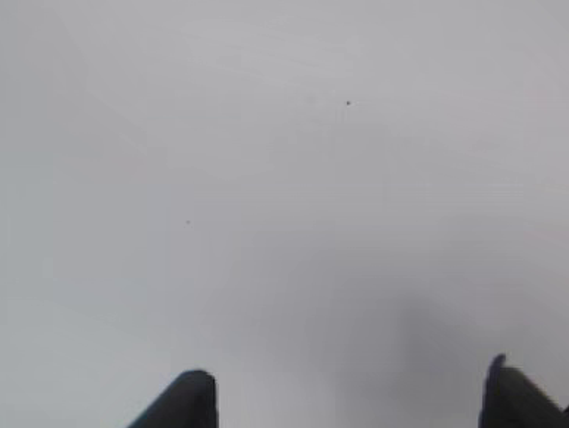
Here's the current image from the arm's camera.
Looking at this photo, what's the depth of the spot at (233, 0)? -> The spot at (233, 0) appears at a camera distance of 28.5 centimeters.
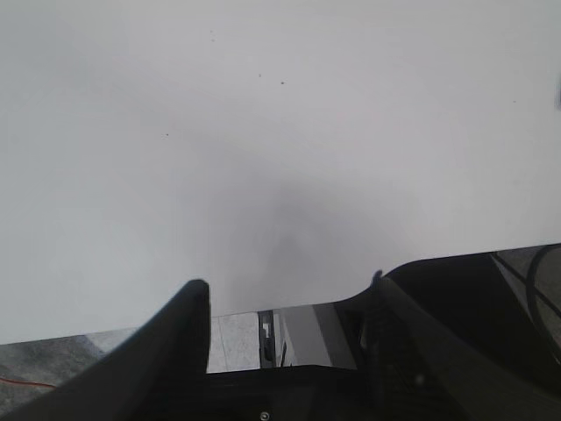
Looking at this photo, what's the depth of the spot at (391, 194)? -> The spot at (391, 194) appears at a camera distance of 30.1 centimeters.
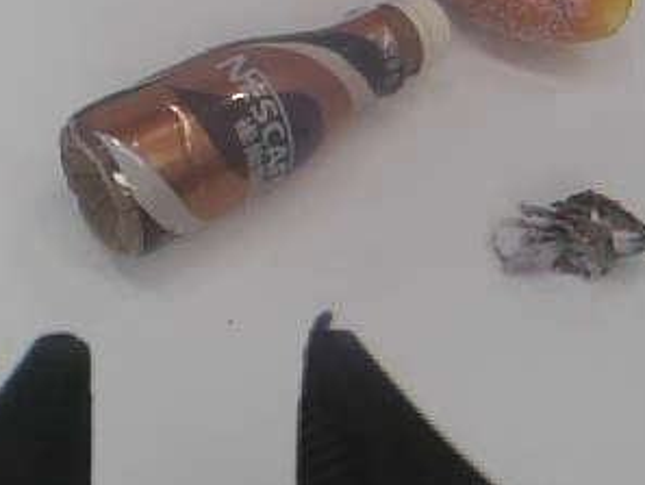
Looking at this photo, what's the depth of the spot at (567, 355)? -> The spot at (567, 355) appears at a camera distance of 40.8 centimeters.
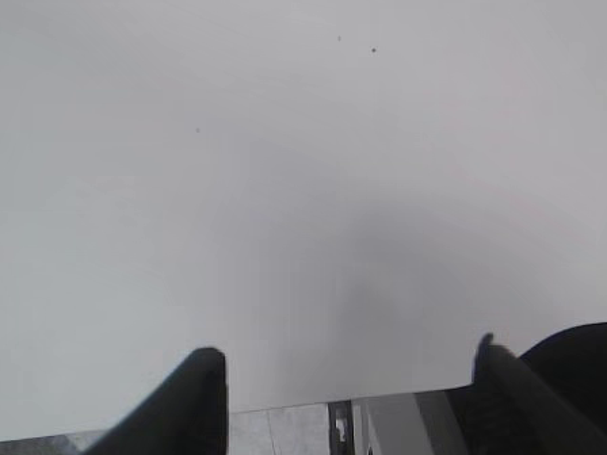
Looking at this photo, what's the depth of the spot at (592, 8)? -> The spot at (592, 8) appears at a camera distance of 27.2 centimeters.
